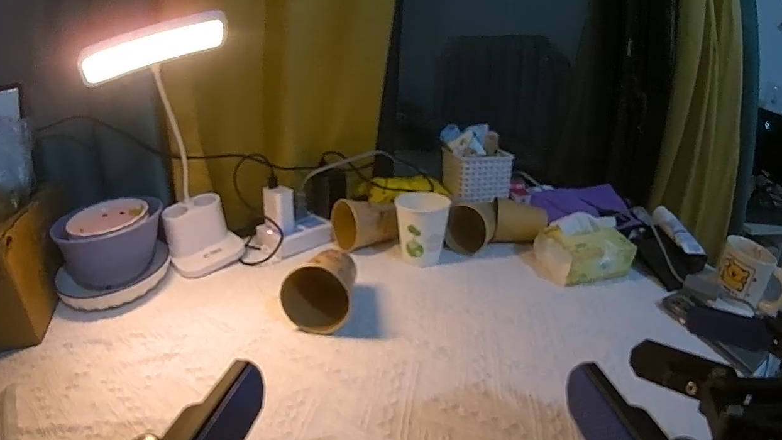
If the gripper drifted off the white cup at x=423, y=213 and ended up over the desk lamp at x=200, y=241, which way did it drift, left or right?

left

If the image is split into two equal columns numbered 0 and 1 from the right, which holds the desk lamp at x=200, y=241, column 0 or column 1?

column 1

